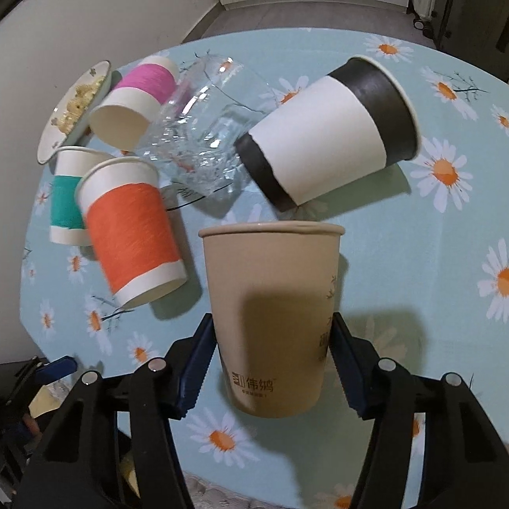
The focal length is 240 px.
The width across the brown paper cup at (272, 274) works out to 51 mm.
From the camera's viewpoint, the farther of the orange-sleeved cup at (117, 197) and the brown paper cup at (272, 274) is the orange-sleeved cup.
In camera coordinates, the teal-sleeved cup at (67, 228) has a depth of 166 mm.
